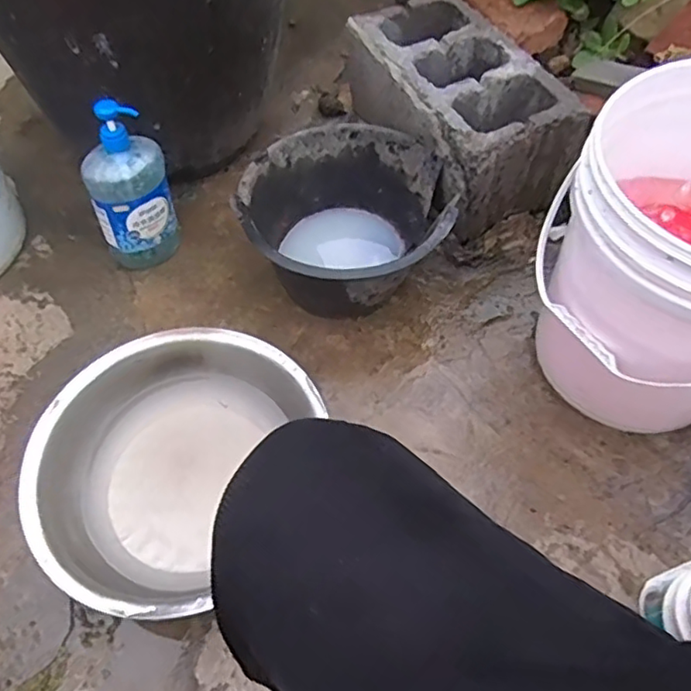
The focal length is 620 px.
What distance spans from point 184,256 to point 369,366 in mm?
364

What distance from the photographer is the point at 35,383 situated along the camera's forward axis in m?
0.86

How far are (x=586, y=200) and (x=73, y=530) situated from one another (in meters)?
0.67

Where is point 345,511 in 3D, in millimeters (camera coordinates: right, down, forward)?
(0, 80, 299)

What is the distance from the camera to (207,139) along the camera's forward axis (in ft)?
3.27

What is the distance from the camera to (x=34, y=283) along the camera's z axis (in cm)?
95.0

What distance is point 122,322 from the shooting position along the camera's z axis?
3.020ft

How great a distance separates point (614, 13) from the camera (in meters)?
1.01

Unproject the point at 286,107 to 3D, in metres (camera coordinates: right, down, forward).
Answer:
(-0.117, -0.471, 1.206)

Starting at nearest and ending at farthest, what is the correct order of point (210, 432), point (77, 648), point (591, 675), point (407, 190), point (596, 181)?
point (591, 675), point (596, 181), point (77, 648), point (210, 432), point (407, 190)

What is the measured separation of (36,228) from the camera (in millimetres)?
1020

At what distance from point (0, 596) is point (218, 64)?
0.75 m

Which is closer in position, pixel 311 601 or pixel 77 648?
pixel 311 601

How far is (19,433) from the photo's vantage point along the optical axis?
82.8 centimetres

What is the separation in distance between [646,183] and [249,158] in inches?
26.35

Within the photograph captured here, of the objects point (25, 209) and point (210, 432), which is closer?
point (210, 432)

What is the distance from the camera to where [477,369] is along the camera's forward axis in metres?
0.89

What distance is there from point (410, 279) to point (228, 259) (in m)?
0.30

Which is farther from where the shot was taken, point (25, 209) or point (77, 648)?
point (25, 209)

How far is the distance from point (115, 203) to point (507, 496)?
2.186 ft

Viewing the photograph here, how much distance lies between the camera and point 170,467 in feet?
2.64

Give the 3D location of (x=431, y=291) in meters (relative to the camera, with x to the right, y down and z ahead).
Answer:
(0.133, -0.084, 0.957)

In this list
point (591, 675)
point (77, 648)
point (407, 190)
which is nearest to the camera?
point (591, 675)
